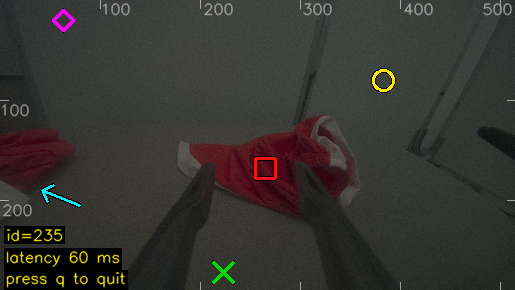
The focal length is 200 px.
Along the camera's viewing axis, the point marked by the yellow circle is 102.0 centimeters out.
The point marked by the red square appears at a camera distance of 28.4 centimeters.
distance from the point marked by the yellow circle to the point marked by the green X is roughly 118.4 centimeters
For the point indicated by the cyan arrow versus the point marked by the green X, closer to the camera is the point marked by the green X.
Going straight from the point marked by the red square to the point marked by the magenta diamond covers 74.0 centimeters.
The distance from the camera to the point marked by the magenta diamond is 53.1 centimeters.
